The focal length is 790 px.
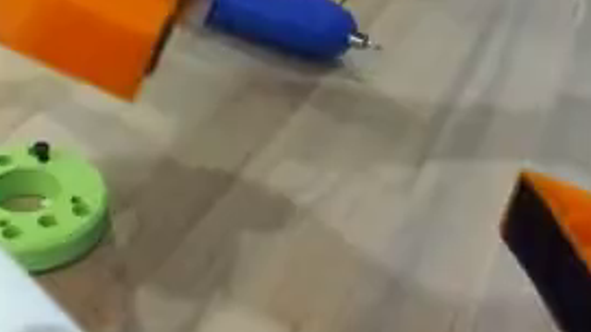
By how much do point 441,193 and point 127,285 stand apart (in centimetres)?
20.1

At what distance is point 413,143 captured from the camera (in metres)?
0.531

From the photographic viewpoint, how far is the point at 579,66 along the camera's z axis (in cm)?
64.9

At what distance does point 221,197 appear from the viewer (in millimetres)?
454

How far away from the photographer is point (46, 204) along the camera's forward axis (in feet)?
1.364

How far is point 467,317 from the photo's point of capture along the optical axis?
41.3 cm

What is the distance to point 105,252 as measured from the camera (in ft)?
1.325

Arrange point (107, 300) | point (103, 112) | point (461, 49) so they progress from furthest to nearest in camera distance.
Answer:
point (461, 49) > point (103, 112) > point (107, 300)

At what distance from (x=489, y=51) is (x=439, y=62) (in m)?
0.049

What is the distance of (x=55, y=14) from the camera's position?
16.3 cm

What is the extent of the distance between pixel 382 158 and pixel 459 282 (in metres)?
0.107

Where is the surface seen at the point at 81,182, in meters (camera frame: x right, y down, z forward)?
(-0.114, 0.009, 0.412)

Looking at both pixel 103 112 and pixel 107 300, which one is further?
pixel 103 112

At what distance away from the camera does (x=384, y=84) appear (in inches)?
23.07

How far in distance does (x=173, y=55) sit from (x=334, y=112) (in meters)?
0.127

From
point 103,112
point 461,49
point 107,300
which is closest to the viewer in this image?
point 107,300

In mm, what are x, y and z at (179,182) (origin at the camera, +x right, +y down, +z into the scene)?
(-67, 10, 459)

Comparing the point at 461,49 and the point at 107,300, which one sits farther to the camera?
the point at 461,49

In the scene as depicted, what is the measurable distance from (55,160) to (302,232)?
14.1 cm

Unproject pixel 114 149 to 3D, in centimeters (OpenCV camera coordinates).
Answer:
(-11.0, -1.0, 47.4)

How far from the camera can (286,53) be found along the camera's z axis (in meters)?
0.604

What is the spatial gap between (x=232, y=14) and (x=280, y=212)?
204 millimetres

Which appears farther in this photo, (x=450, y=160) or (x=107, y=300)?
(x=450, y=160)
